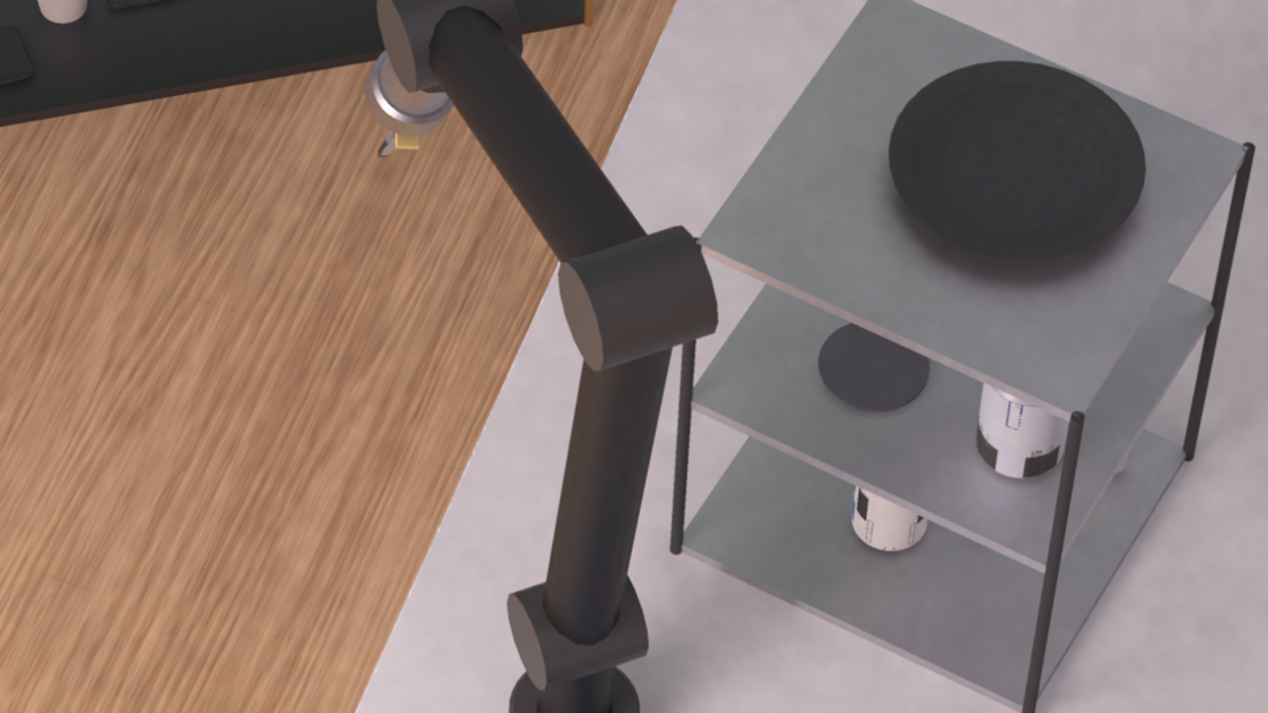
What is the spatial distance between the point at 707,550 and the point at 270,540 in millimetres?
940

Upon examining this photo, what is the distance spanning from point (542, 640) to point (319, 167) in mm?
1500

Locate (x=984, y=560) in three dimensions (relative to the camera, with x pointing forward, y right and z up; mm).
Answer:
(4514, 306, -178)

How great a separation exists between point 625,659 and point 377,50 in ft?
5.211

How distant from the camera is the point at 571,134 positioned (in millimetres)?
3949

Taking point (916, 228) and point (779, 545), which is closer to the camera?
point (916, 228)

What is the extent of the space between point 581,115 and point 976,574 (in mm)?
1326

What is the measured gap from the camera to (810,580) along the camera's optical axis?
14.747 ft

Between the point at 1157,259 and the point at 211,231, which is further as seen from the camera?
the point at 211,231

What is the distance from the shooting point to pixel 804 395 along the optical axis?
4.351 meters

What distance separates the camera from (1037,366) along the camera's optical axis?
411.1cm

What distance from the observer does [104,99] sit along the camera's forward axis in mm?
5670

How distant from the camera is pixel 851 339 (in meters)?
4.383

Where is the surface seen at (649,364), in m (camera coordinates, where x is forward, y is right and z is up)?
(3.829, 0.011, -0.006)

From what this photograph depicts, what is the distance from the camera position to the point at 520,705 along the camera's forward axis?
14.370 feet

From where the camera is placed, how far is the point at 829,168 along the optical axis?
4.226 meters

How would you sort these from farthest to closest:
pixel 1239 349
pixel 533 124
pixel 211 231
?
1. pixel 211 231
2. pixel 1239 349
3. pixel 533 124
